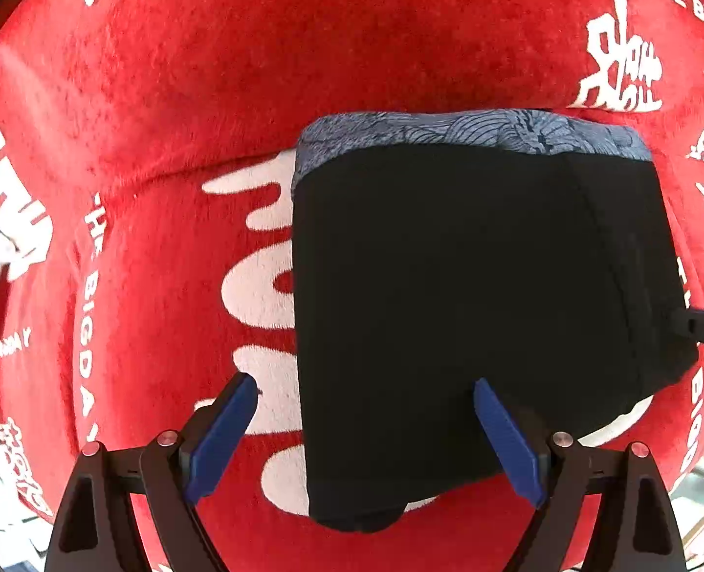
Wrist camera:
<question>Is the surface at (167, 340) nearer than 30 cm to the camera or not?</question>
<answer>Yes</answer>
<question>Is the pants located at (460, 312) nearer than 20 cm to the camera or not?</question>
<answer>Yes</answer>
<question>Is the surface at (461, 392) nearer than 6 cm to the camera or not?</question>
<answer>No</answer>
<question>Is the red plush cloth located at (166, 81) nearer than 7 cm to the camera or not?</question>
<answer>No</answer>
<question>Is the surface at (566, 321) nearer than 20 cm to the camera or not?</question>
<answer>Yes</answer>
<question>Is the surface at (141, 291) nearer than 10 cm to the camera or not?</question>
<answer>No</answer>
